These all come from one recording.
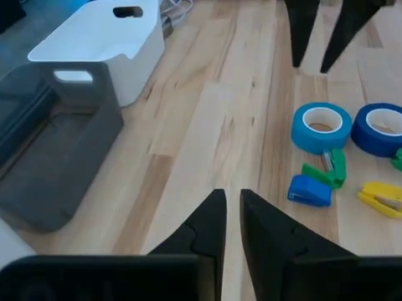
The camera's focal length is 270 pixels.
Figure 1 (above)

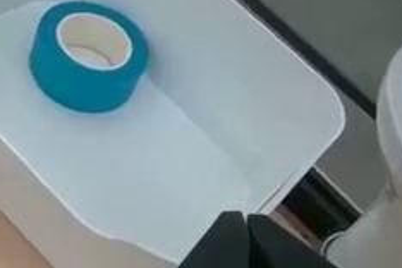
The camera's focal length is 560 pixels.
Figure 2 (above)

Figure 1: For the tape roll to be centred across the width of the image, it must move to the left.
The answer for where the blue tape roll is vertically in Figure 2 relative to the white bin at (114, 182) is up.
